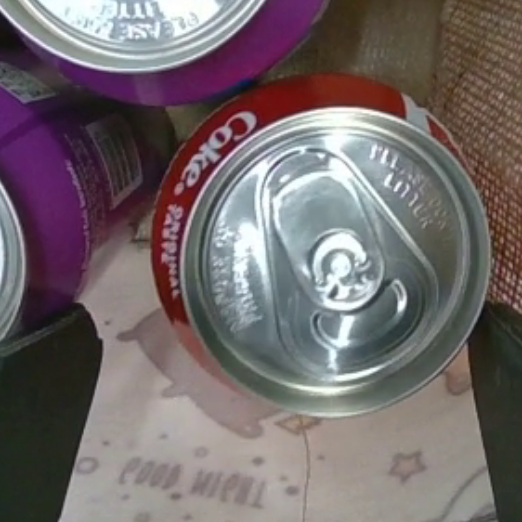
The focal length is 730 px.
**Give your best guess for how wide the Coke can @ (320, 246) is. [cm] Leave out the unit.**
6

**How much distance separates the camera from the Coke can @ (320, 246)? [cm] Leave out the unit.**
12

